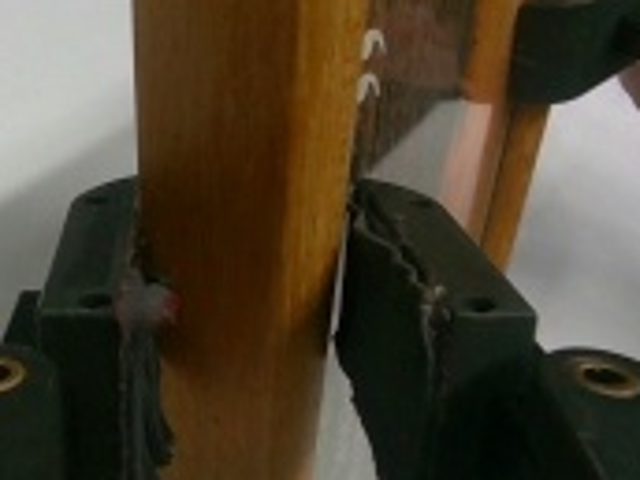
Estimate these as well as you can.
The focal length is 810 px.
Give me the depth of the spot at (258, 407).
approximately 3.6 in

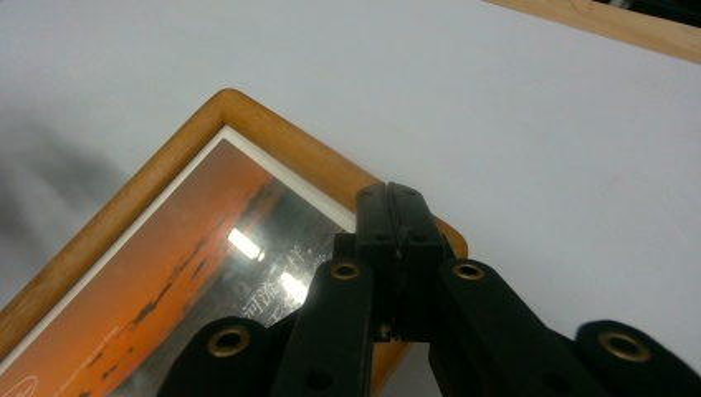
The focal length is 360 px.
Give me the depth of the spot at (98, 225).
approximately 5.3 in

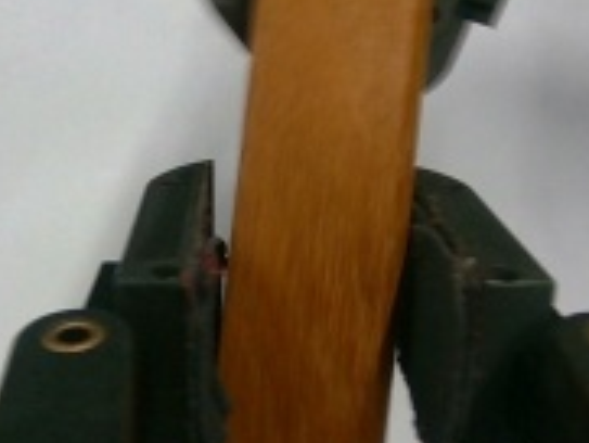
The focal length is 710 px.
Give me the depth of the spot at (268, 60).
approximately 3.2 in

